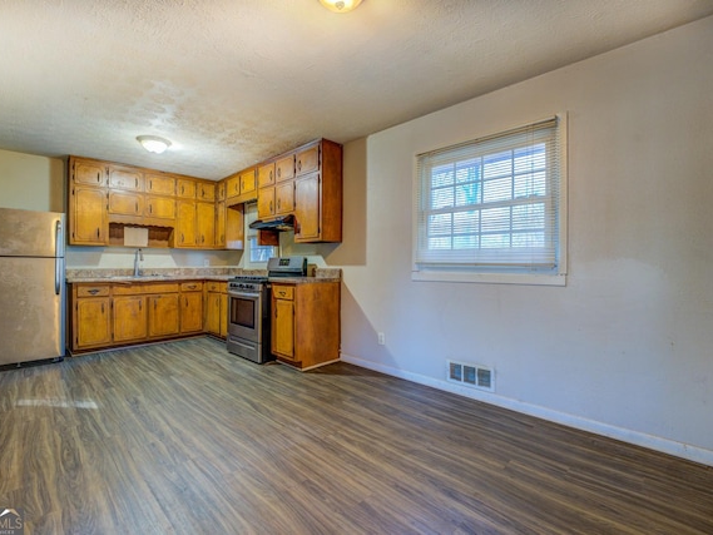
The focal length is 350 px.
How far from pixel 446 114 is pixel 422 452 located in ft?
8.85

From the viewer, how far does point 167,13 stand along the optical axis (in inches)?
74.3

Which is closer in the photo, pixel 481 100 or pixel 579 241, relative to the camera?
pixel 579 241

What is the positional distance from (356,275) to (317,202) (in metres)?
0.92

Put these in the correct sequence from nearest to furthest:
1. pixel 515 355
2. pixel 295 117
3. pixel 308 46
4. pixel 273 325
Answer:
pixel 308 46 < pixel 515 355 < pixel 295 117 < pixel 273 325

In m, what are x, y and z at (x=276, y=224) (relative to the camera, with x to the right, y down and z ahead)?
(-1.06, -0.56, 4.54)

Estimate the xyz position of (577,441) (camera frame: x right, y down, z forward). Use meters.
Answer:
(1.39, 1.10, 2.26)

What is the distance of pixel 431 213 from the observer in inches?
127

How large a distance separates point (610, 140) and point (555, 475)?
2.07 metres

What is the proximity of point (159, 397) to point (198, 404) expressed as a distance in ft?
1.27

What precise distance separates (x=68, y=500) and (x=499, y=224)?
310cm

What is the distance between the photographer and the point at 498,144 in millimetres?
2823

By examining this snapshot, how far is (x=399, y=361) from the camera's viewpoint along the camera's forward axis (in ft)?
11.4

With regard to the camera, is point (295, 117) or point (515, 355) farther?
point (295, 117)

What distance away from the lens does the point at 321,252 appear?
14.2 ft

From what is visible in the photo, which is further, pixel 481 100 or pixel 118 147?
pixel 118 147

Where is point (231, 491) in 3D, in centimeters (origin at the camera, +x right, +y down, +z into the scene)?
(-62, 110, 169)

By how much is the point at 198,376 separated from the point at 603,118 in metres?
3.92

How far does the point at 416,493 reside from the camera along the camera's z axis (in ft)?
5.64

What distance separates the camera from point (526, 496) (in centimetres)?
171

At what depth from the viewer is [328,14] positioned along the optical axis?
6.31ft

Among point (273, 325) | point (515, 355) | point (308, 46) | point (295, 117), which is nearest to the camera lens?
point (308, 46)

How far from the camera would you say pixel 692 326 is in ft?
6.84
